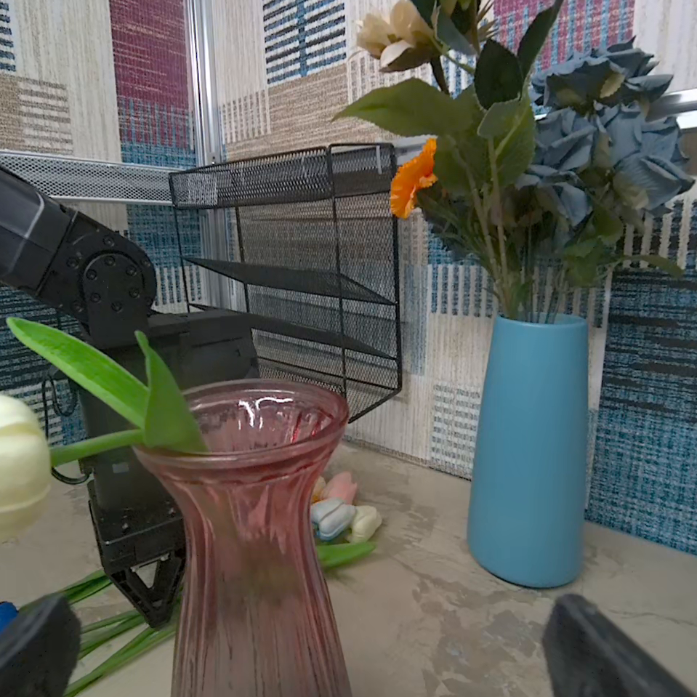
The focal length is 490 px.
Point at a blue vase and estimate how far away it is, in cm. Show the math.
Position in the image: (526, 448)
Edges: (521, 586), (542, 323)
Span in pixels = √((542 - 521)² + (586 - 323)²) = 264 px
Real span ≈ 21.3 cm
Depth = focal length × real span / span in pixels = 490 × 21.3 / 264 = 39.5 cm
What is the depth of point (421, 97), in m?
0.31
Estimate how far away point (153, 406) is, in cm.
17.7
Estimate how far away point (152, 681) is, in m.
0.35
